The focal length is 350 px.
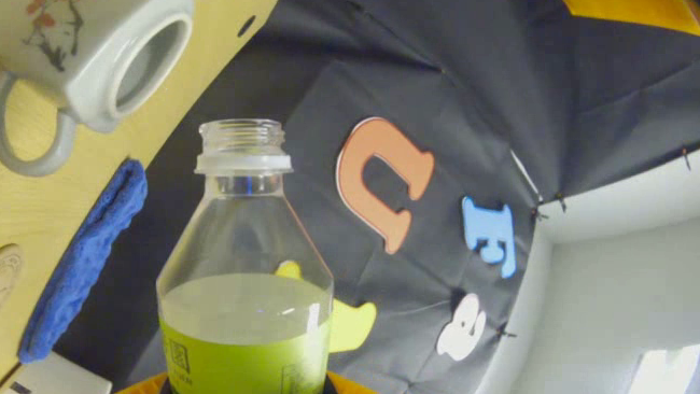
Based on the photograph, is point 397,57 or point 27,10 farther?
point 397,57

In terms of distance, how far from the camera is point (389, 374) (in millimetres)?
873

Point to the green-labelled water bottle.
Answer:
(248, 314)

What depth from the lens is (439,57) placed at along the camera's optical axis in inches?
39.93

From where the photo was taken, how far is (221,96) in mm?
684

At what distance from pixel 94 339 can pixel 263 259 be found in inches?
24.20

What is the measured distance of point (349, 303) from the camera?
809 millimetres

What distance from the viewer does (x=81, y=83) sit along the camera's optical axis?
0.06 meters

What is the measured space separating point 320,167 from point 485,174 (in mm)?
727

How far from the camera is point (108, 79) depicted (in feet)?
0.22

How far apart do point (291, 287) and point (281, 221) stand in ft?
0.09

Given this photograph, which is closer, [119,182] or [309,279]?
[309,279]

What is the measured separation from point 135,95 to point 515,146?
143.6 centimetres

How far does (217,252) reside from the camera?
102 millimetres

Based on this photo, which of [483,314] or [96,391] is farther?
[483,314]

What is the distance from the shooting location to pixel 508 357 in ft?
5.28

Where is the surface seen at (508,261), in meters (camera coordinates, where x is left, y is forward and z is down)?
(-0.687, 1.333, 0.278)

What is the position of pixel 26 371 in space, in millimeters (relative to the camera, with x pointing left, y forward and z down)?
(450, 269, 290)
